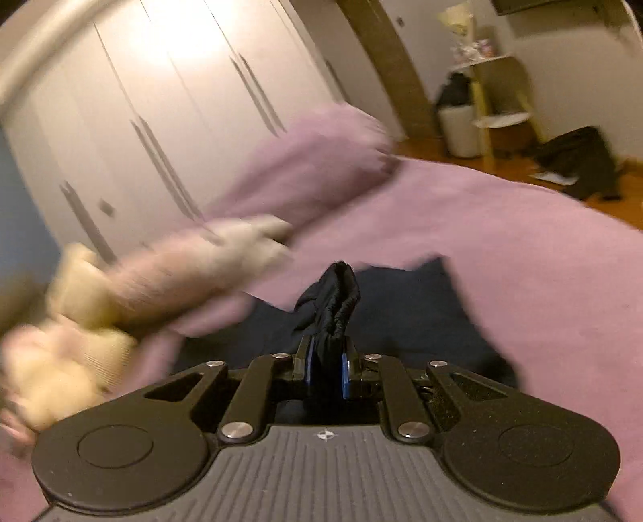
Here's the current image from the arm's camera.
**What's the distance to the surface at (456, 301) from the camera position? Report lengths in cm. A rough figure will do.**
25 cm

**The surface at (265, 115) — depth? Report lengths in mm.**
1743 mm

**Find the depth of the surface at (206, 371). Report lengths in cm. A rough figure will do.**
8 cm

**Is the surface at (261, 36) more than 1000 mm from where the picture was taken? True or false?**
True

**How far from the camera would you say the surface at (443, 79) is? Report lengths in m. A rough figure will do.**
2.00 m

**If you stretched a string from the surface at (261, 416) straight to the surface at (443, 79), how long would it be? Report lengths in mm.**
2741 mm

